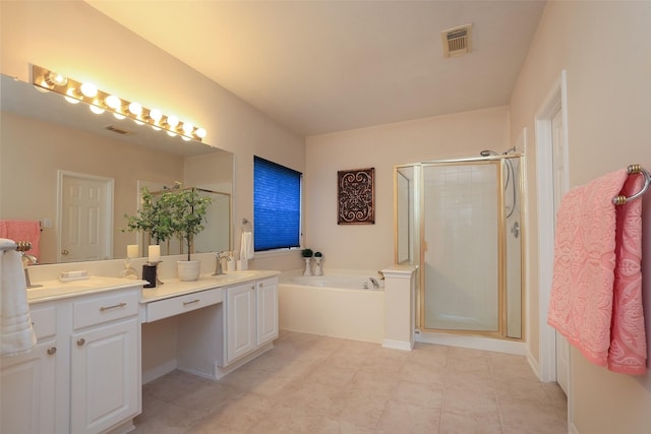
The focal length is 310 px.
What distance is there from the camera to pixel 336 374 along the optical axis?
2459 millimetres

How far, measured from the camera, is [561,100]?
5.75 ft

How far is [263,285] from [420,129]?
284cm

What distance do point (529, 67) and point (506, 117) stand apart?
1224 mm

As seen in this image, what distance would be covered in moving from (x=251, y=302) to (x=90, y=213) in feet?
4.32

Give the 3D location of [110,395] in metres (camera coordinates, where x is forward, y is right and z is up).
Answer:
(1.59, -1.11, -0.92)

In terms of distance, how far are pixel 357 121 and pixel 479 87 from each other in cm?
150

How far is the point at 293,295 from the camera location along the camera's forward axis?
3.60m

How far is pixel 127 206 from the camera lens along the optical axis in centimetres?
222

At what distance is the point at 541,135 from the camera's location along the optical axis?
232cm

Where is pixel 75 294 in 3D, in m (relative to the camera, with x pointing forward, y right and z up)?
(1.47, -1.18, -0.37)

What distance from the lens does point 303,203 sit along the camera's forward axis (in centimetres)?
467

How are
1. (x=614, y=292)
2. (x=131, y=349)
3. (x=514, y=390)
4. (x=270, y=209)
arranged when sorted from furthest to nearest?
(x=270, y=209) → (x=514, y=390) → (x=131, y=349) → (x=614, y=292)

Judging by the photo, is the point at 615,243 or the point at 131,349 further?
the point at 131,349

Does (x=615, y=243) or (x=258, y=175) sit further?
(x=258, y=175)

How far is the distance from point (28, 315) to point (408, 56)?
2877 millimetres

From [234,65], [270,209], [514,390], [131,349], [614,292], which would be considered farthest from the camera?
[270,209]

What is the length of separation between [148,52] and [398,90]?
7.55 ft

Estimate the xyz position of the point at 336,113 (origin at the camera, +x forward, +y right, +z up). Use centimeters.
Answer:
(384, 13, 129)

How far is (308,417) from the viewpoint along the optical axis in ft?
6.18

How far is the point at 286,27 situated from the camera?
224 cm

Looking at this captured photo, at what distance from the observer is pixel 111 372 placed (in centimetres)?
161
